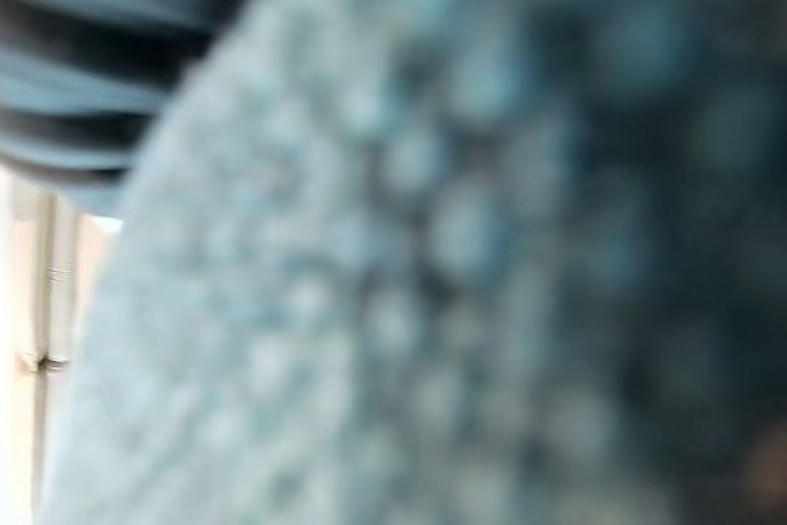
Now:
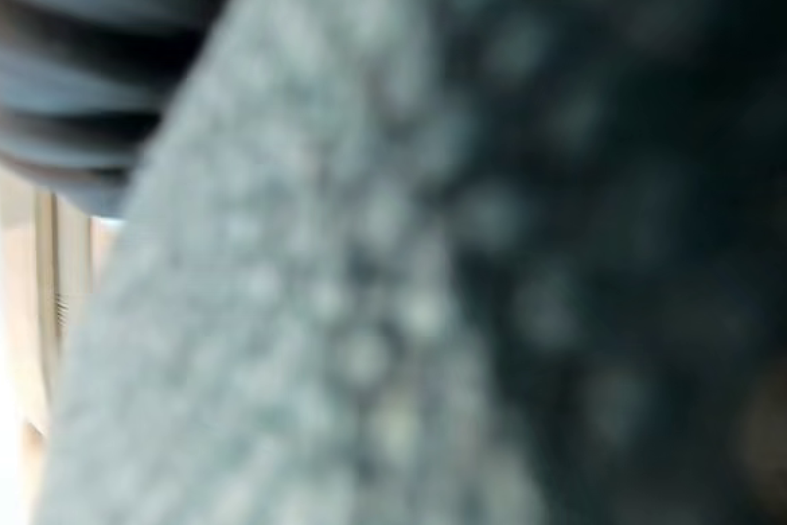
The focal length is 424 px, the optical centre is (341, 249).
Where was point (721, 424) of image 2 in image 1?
on the gripper
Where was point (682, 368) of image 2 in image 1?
on the gripper
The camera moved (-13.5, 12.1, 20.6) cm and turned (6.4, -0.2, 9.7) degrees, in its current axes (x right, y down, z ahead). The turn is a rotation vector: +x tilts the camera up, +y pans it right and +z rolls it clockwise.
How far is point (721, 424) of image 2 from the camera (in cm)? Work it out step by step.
Match in image 1: it moves with the camera, so can't triangulate
Estimated depth ≈ 2.7 cm
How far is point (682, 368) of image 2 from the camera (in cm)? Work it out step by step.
Match in image 1: it moves with the camera, so can't triangulate
Estimated depth ≈ 2.9 cm
